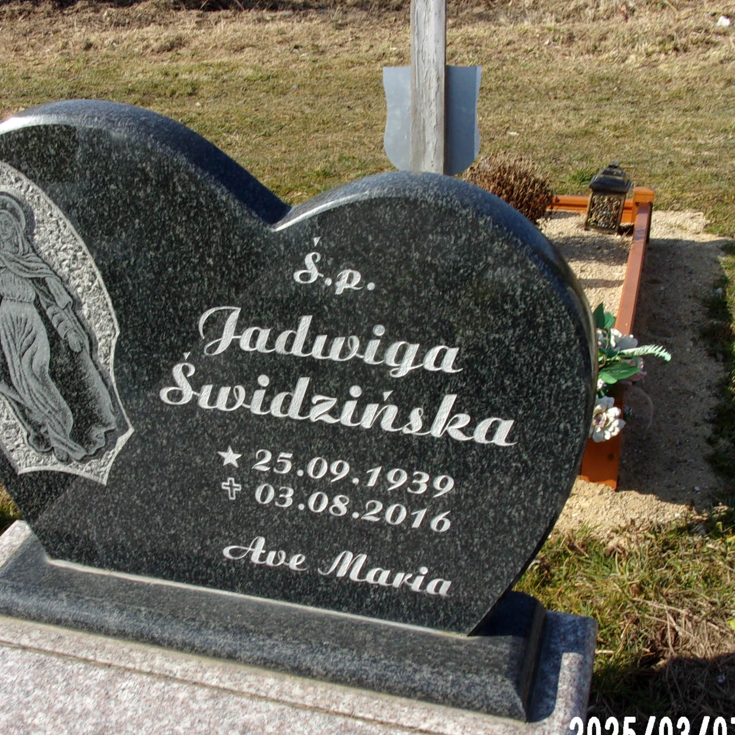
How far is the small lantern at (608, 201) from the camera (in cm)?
375.0
